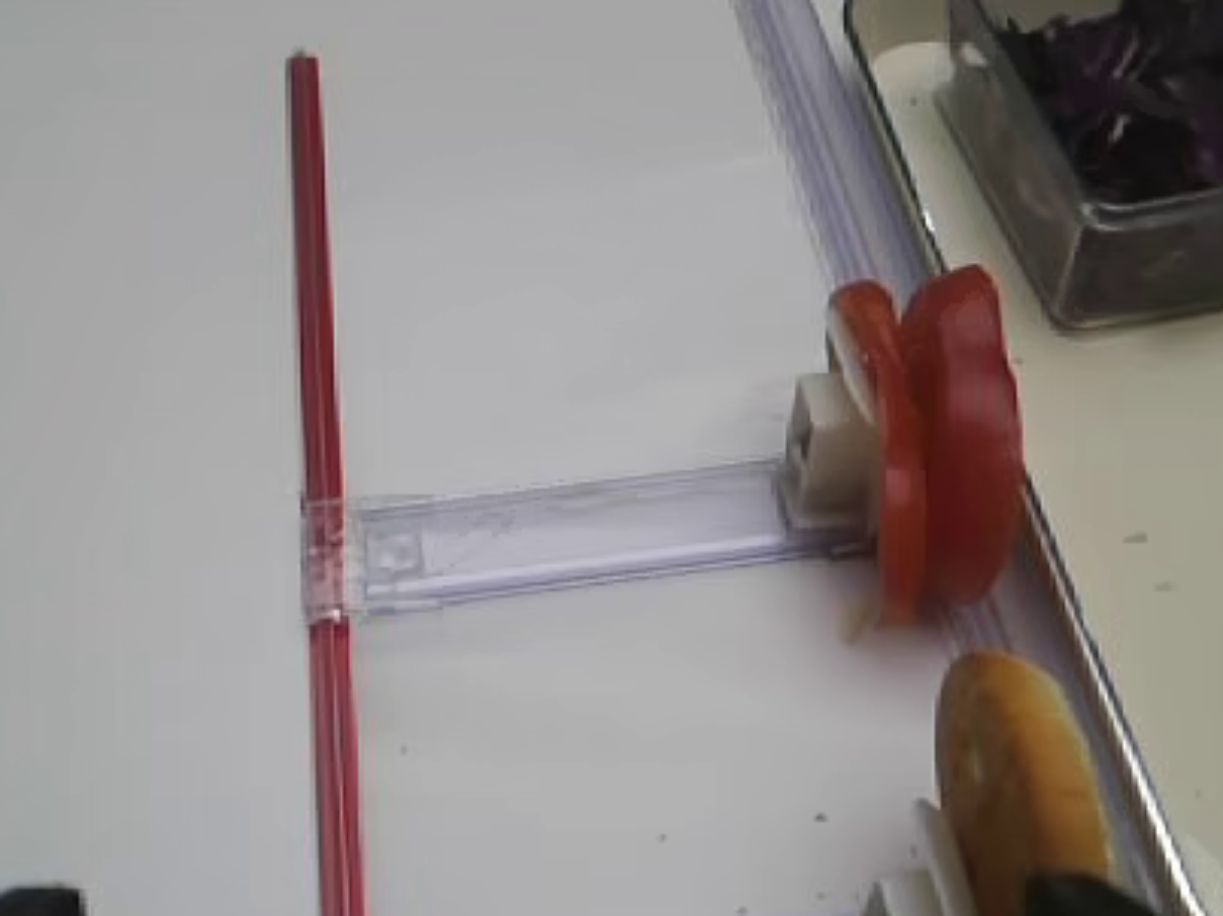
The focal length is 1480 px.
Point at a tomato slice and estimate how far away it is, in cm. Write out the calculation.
Location: (860, 332)
Endpoints: (857, 282), (916, 613)
Apparent span = √((916 - 857)² + (613 - 282)²) = 336 px
Actual span ≈ 8.5 cm
Depth = focal length × actual span / apparent span = 1480 × 8.5 / 336 = 37.4 cm
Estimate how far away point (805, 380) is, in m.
0.377
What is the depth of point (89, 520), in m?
0.420
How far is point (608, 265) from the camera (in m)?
0.465
